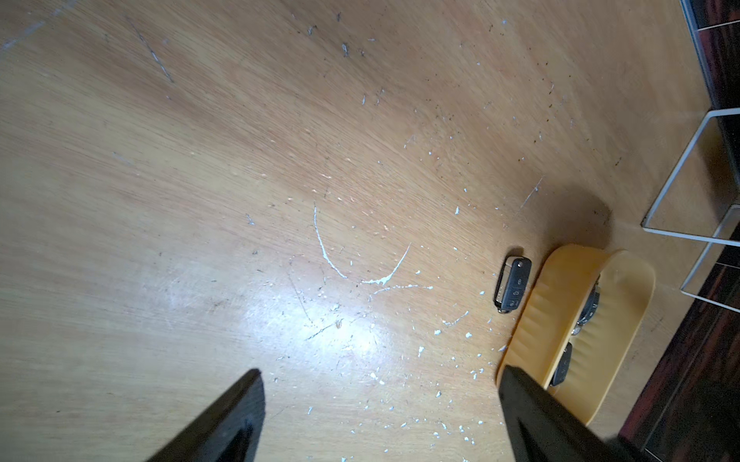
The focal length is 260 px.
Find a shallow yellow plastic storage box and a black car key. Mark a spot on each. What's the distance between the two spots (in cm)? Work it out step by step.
Shallow yellow plastic storage box: pixel (574, 266), depth ~ 31.3 cm
Black car key: pixel (517, 265), depth ~ 30.2 cm
Difference across the image ~ 7.5 cm
Depth difference = 31.3 - 30.2 = 1.1 cm
Distance = sqrt(difference across the image**2 + depth difference**2) = sqrt(7.5**2 + 1.1**2) = 7.6 cm
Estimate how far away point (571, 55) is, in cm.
27.8
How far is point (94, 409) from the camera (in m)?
0.181
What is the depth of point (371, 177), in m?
0.221
